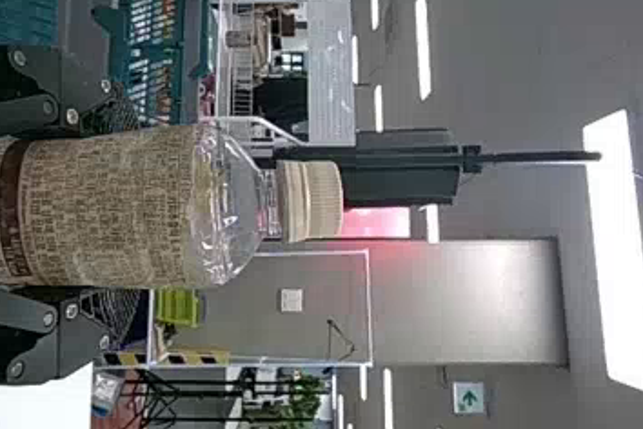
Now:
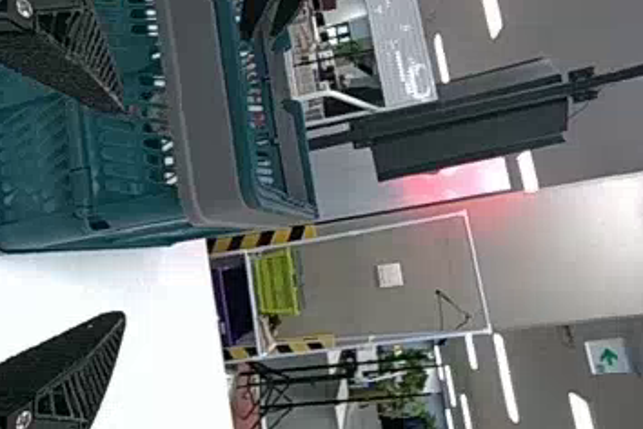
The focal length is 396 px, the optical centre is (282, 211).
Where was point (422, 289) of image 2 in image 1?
[317, 318]
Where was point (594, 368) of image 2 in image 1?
[457, 406]
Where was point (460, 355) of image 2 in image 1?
[353, 385]
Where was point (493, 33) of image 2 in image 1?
[422, 95]
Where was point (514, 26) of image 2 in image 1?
[440, 94]
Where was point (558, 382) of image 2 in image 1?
[428, 418]
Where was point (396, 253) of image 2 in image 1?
[301, 280]
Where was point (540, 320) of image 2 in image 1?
[415, 359]
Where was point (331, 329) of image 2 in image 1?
[226, 346]
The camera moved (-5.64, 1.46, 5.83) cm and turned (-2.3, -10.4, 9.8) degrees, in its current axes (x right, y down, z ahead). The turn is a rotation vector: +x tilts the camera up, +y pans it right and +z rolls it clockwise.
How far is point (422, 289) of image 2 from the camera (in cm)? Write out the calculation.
Match in image 1: (317, 318)
Lens distortion: small
Corrected for the turn = (317, 318) rotated by (2.3, 10.4, -9.8) degrees = (408, 291)
Shift in x = 408 - 422 = -14 px
Pixels from centre = 408 - 282 = 126 px
Depth = (focal length * move right - pixels from centre * move ahead) / shift = (396 * (-5.64) - 126 * 5.83) / (-14) = (-2233.44 - 734.58) / (-14) = -2968.02 / (-14) = 212.0 cm
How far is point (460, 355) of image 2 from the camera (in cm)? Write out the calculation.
Match in image 1: (353, 385)
Lens distortion: small
Corrected for the turn = (353, 385) rotated by (2.3, 10.4, -9.8) degrees = (458, 354)
Shift in x = 458 - 460 = -2 px, too small to triangulate
Depth ≈ 543.7 cm
